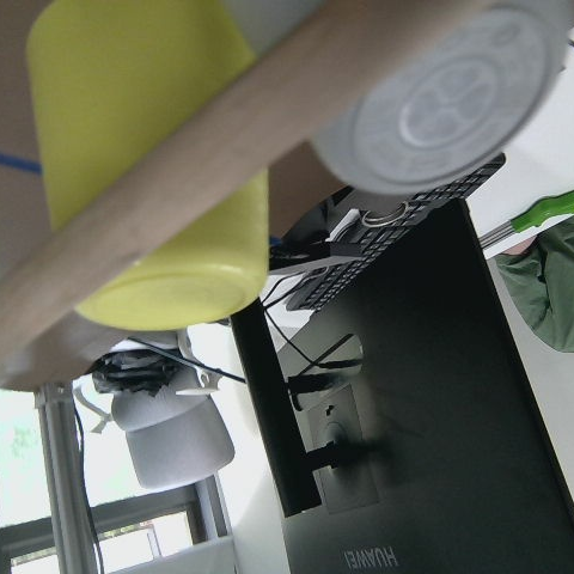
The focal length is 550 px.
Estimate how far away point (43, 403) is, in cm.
65.2
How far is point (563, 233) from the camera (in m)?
1.269
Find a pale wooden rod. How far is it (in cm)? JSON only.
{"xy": [353, 42], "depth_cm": 7.1}
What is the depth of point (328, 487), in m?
0.635
